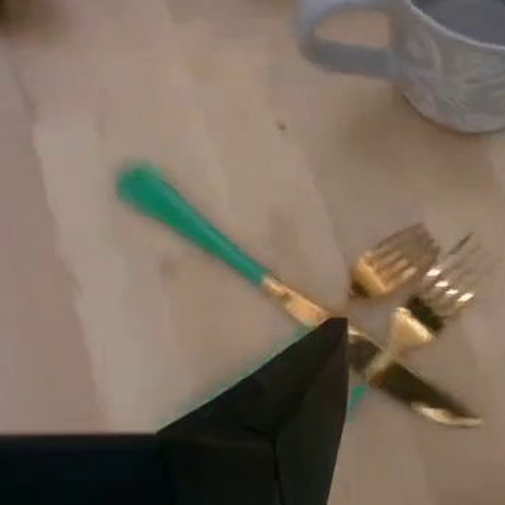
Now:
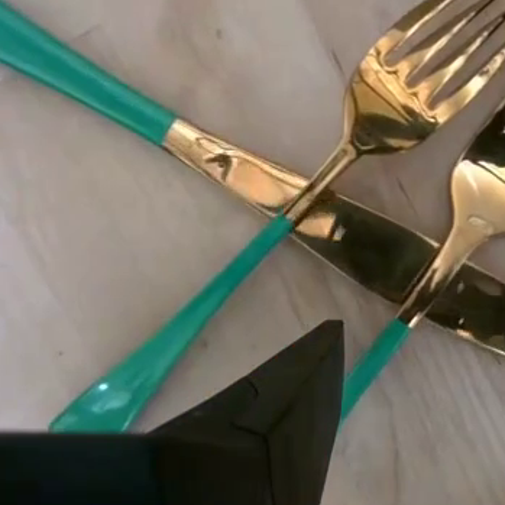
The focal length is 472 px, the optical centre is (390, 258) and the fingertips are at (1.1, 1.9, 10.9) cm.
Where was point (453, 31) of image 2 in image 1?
[399, 251]
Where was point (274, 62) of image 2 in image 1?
[317, 255]
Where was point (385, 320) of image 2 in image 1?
[353, 385]
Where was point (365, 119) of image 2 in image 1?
[355, 284]
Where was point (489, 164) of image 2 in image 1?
[410, 312]
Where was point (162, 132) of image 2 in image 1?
[259, 280]
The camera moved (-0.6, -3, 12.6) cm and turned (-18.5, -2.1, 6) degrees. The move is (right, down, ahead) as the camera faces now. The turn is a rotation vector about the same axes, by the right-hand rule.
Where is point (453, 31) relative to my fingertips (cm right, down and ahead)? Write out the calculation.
Match in image 1: (399, 251)
Lens distortion: small
With the camera's turn undone = (399, 251) rotated by (18.5, 2.1, -6) degrees = (408, 90)
Parallax in y = 90 - 31 = 59 px
Pixels from centre = 90 - 258 = -168 px
Depth = (focal length · move down - pixels from centre · move ahead) / parallax = (472 · (-3) - (-168) · 12.6) / 59 = (-1416 - (-2116.8)) / 59 = 700.8 / 59 = 11.9 cm
Right of the camera = (x - centre x) · depth / focal length = (453 - 390) · 11.9 / 472 = 1.6 cm
Down from the camera = (y - centre y) · depth / focal length = (31 - 258) · 11.9 / 472 = -5.7 cm
Offset = (right, down, depth) - fingertips = (1.6, -5.7, 11.9) - (1.1, 1.9, 10.9) = (0.5, -7.6, 1.0) cm
Is that point where the fingertips would close? no
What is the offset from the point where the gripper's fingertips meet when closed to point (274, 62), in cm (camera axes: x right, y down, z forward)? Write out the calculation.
Match in image 1: (317, 255)
Lens distortion: small
With the camera's turn undone = (317, 255) rotated by (18.5, 2.1, -6) degrees = (323, 105)
Parallax in x = 323 - 274 = 49 px
Pixels from centre = 323 - 390 = -67 px
Depth = (focal length · move right - pixels from centre · move ahead) / parallax = (472 · (-0.6) - (-67) · 12.6) / 49 = (-283.2 - (-844.2)) / 49 = 561 / 49 = 11.4 cm
Right of the camera = (x - centre x) · depth / focal length = (274 - 390) · 11.4 / 472 = -2.8 cm
Down from the camera = (y - centre y) · depth / focal length = (62 - 258) · 11.4 / 472 = -4.7 cm
Offset = (right, down, depth) - fingertips = (-2.8, -4.7, 11.4) - (1.1, 1.9, 10.9) = (-3.9, -6.6, 0.5) cm
Is that point where the fingertips would close? no
